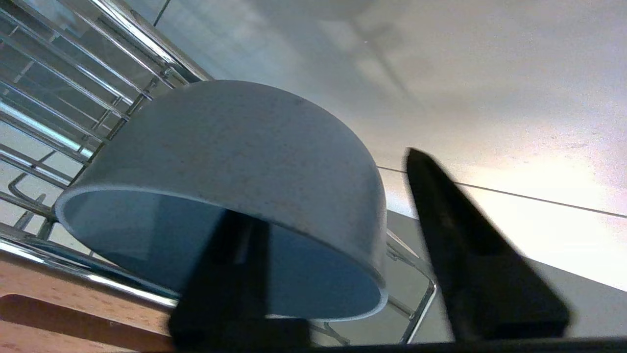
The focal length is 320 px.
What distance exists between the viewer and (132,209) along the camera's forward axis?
160 mm

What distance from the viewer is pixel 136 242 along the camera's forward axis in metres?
0.164
